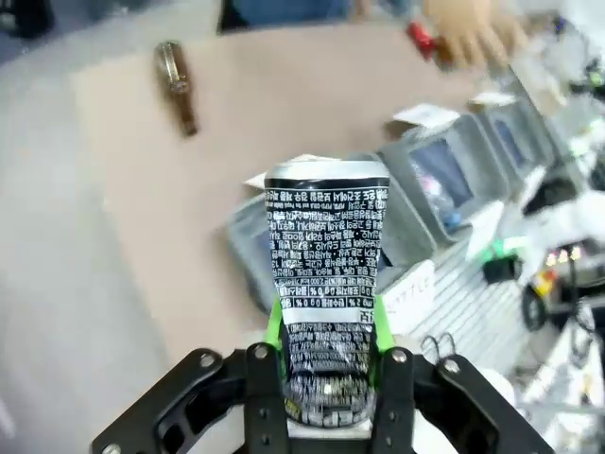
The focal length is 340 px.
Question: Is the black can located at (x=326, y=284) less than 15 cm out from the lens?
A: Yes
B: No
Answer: A

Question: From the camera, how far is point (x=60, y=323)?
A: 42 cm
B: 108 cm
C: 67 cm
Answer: B

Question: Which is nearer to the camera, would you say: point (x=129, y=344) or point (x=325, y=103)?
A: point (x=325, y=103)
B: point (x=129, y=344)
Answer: A

